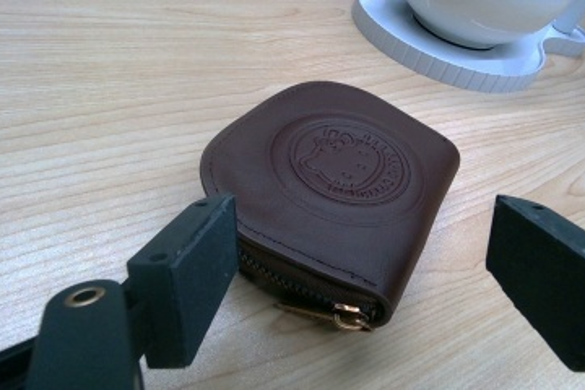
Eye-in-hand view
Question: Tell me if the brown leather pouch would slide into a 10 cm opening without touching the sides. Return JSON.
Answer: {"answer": true}

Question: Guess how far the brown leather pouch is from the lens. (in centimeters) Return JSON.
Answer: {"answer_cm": 13.5}

